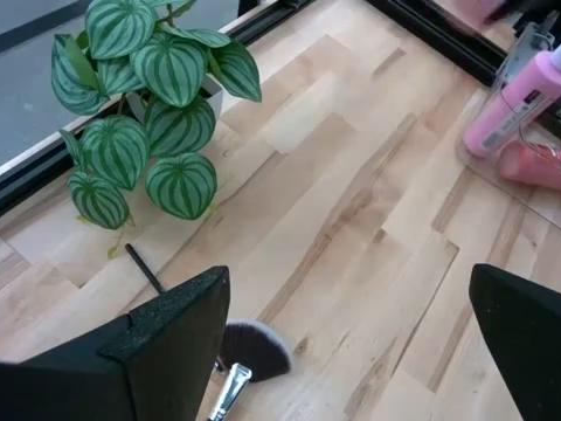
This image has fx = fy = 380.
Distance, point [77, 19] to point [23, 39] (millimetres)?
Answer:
212 millimeters
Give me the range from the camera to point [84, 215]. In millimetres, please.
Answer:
333 millimeters
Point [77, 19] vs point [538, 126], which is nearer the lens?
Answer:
point [538, 126]
